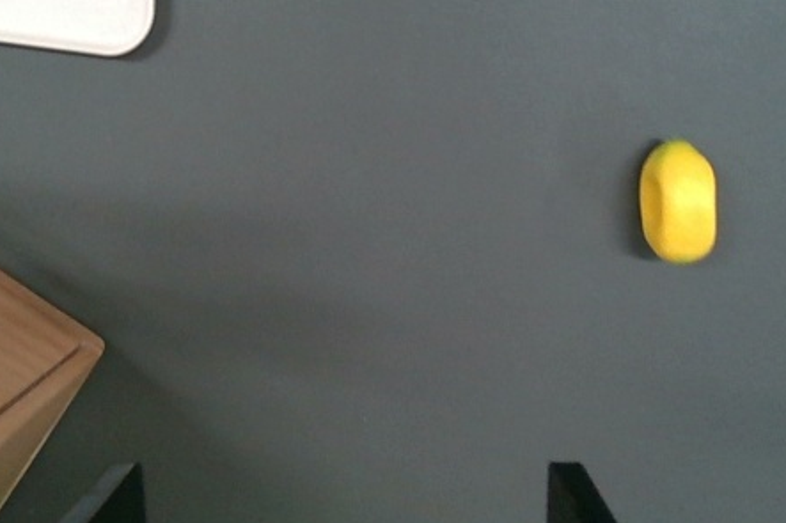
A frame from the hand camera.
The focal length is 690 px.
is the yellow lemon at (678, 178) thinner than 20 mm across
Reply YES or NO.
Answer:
NO.
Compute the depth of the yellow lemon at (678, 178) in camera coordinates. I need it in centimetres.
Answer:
Around 44.5 cm.
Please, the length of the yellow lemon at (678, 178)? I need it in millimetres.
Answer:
My estimate is 82 mm.
